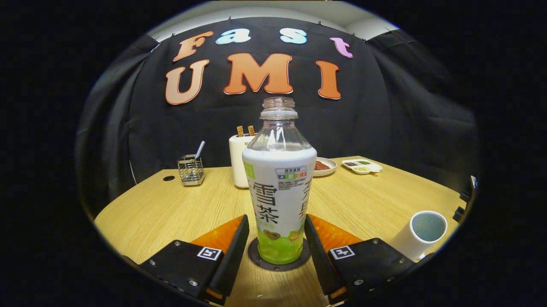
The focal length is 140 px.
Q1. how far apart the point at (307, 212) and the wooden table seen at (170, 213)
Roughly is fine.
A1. about 31 centimetres

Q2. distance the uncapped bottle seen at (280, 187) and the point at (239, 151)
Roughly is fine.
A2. about 28 centimetres

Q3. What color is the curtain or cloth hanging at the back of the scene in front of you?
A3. Black.

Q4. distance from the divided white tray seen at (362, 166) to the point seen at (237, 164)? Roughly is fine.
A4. about 47 centimetres

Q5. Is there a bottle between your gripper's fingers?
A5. Yes, there is a bottle between my gripper's fingers.

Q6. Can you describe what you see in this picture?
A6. A bottle with a white and green label stands between my gripper's two orange-and-black fingers at a wooden table, with a wire basket, a white container, dishes and a pale cup around it, and colorful letters reading "Fast UMI" on a black backdrop behind.

